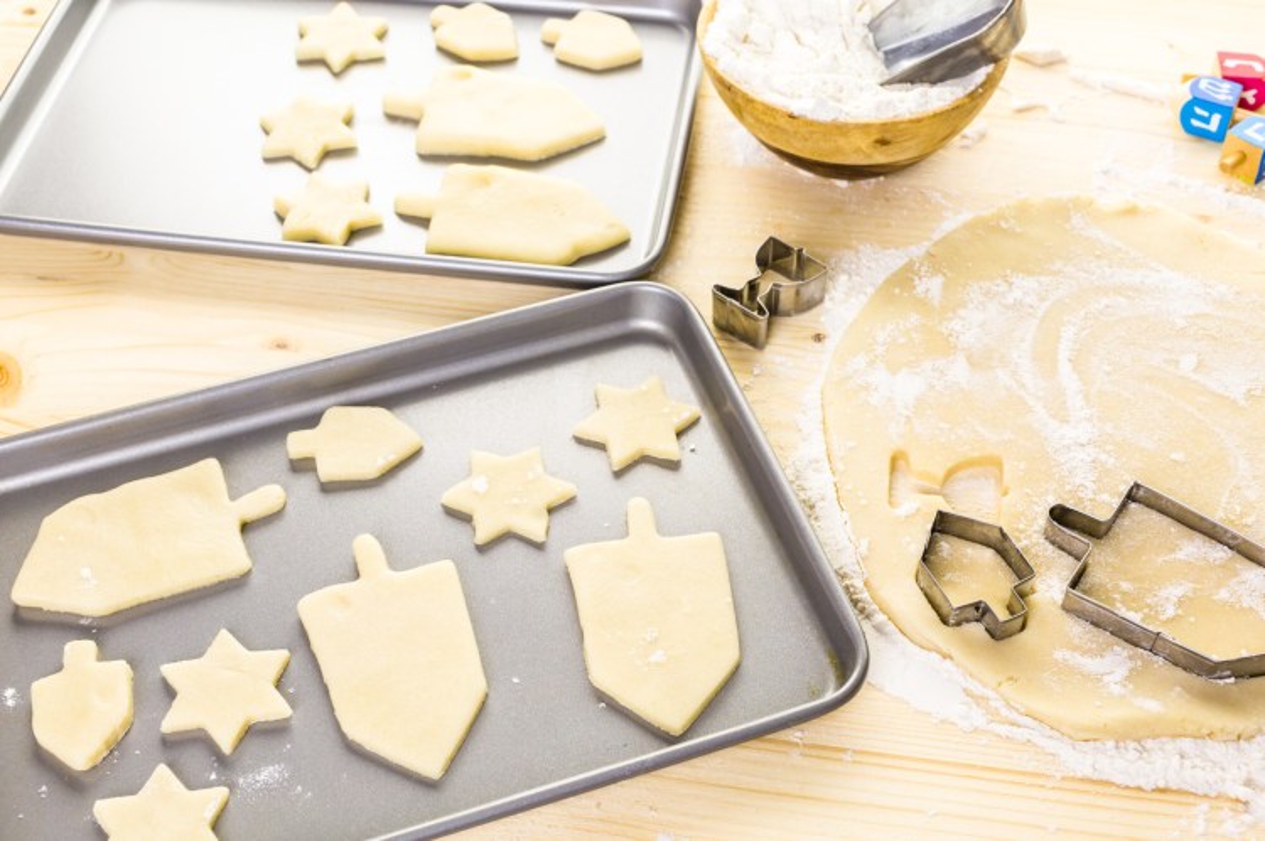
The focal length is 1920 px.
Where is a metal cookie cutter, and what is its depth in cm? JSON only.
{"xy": [977, 607], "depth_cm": 74.1}
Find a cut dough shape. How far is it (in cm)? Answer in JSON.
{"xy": [140, 543], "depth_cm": 78.0}
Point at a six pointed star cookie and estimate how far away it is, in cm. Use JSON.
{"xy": [508, 496], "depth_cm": 79.7}
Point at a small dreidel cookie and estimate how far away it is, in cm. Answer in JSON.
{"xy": [398, 659], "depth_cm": 74.3}
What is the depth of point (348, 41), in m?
1.004
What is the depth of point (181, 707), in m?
0.733
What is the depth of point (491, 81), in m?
0.973
